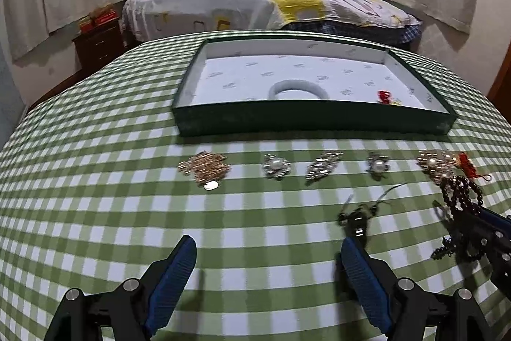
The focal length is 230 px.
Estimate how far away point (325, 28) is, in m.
0.623
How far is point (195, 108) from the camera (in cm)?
18.0
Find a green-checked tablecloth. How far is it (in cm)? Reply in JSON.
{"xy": [86, 164], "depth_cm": 18.4}
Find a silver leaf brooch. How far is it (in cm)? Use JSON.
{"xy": [323, 166], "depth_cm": 18.6}
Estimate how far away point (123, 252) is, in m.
0.133
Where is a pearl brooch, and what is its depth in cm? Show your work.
Location: (277, 168)
Edge pixels: (262, 164), (289, 171)
Size in pixels = sqrt((289 - 262)**2 + (171 - 164)**2) = 28 px
Real size ~ 2.3 cm
Depth = focal length * real size / size in pixels = 230 * 2.3 / 28 = 18.9 cm
